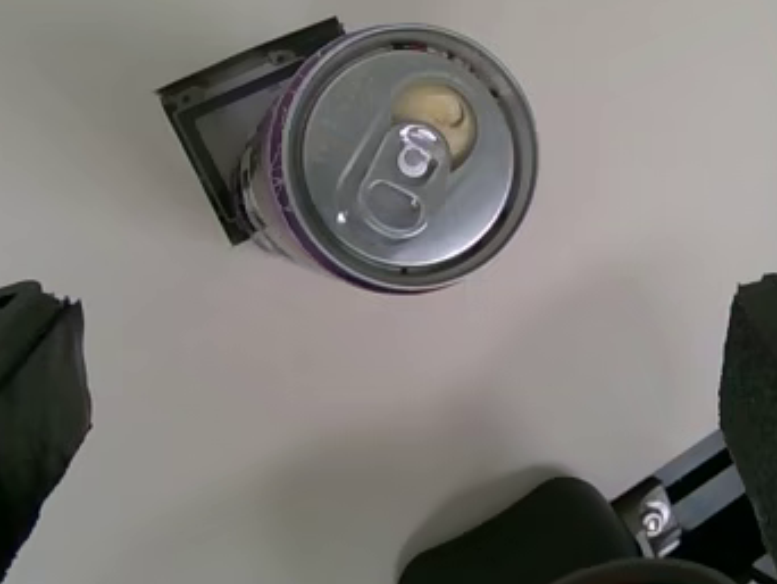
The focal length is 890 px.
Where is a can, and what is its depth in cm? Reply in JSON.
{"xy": [389, 171], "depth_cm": 17.8}
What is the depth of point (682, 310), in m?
0.374
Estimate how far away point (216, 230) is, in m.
0.315
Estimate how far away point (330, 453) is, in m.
0.329
